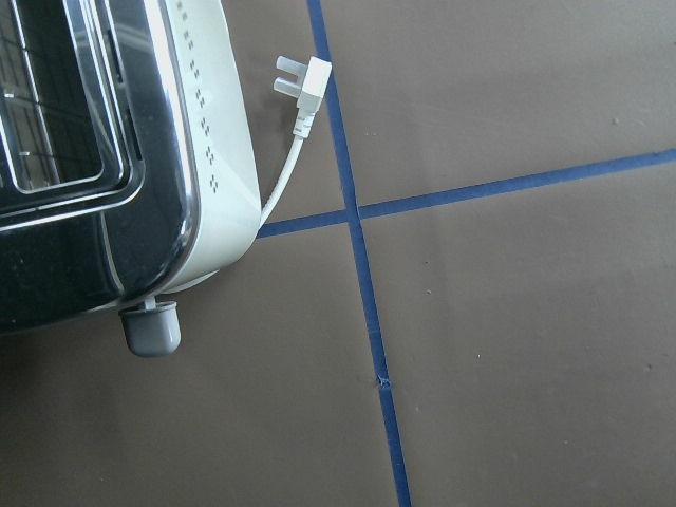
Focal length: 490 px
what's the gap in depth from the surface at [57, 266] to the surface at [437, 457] Roughly 19.0 cm
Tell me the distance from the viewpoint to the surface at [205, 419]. Roughly 38.5 cm
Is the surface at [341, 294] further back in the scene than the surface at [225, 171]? Yep
